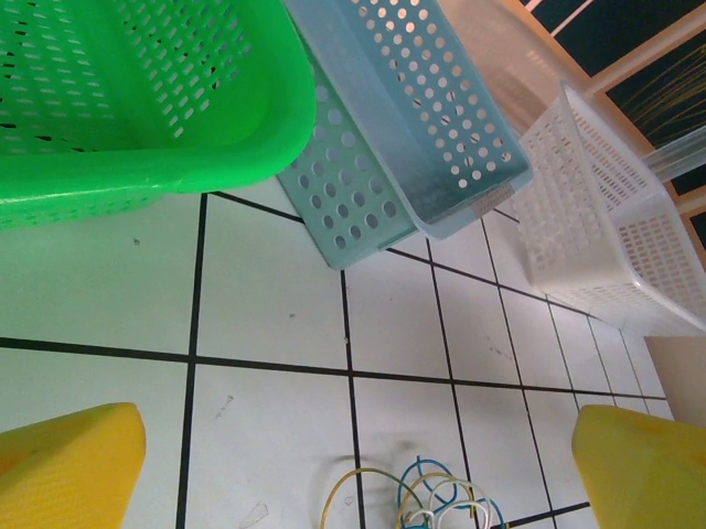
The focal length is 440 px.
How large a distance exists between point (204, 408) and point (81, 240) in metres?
0.096

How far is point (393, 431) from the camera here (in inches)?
10.84

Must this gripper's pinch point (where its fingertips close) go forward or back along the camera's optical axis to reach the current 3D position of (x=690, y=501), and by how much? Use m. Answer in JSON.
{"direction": "back", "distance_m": 0.030}

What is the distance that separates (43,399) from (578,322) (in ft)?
1.755

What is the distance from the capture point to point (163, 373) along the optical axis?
200mm

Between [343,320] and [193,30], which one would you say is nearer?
[193,30]

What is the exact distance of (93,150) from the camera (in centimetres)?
21.5

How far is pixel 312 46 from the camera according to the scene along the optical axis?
0.231 meters

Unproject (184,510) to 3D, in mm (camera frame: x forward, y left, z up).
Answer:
(184, 71, -104)

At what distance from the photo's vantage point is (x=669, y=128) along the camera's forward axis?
69.3 centimetres

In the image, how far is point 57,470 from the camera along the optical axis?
68 mm

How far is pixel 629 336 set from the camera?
622 mm

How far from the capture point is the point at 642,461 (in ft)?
0.242

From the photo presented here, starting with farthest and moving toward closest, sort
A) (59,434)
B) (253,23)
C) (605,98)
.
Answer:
(605,98)
(253,23)
(59,434)

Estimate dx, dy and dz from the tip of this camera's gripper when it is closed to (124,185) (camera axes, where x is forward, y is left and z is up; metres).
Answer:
(0.024, 0.063, 0.056)

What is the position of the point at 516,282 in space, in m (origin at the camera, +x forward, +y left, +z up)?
(0.459, -0.175, -0.017)

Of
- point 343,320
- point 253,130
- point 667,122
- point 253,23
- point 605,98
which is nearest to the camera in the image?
point 253,130

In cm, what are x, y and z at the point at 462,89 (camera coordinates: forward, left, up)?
(39.1, -10.1, 16.0)

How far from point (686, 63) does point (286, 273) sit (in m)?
0.641

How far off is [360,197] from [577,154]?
0.990 feet

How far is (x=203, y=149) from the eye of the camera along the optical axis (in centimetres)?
14.3

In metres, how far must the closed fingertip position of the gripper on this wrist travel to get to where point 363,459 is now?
0.177

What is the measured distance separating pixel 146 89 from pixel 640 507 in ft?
0.861

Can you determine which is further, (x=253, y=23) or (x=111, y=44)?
(x=111, y=44)

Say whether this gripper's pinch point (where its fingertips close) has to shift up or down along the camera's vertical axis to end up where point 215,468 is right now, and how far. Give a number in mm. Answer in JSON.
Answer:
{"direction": "down", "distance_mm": 58}

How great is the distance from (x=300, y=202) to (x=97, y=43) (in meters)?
0.141

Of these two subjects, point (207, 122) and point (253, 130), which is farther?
point (207, 122)
